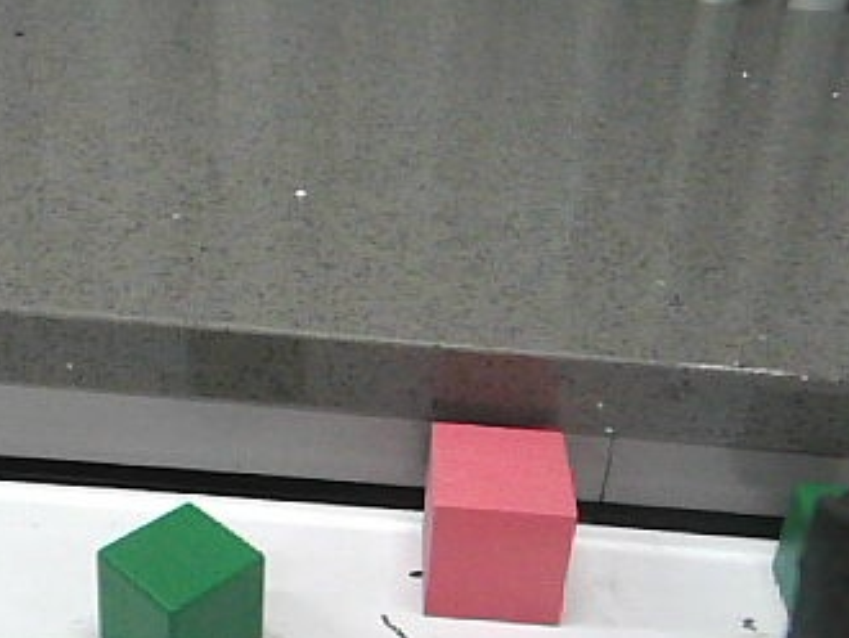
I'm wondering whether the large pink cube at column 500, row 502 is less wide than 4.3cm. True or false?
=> false
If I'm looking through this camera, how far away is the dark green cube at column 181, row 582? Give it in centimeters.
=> Its depth is about 48.0cm.
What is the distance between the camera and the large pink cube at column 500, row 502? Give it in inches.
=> 20.4in from the camera.
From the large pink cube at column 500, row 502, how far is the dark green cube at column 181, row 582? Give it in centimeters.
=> I get 13.4cm.
